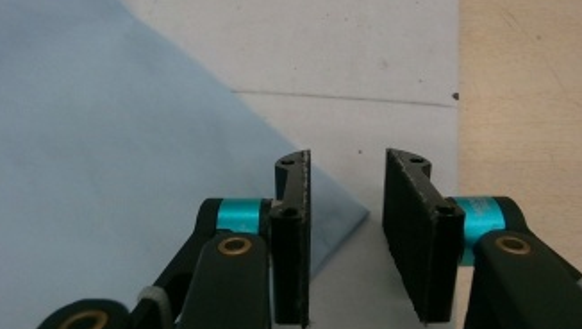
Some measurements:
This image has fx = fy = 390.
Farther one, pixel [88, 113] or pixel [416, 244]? pixel [88, 113]
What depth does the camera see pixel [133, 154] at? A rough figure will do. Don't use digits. fourteen centimetres
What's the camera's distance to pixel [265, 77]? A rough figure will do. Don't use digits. fourteen centimetres
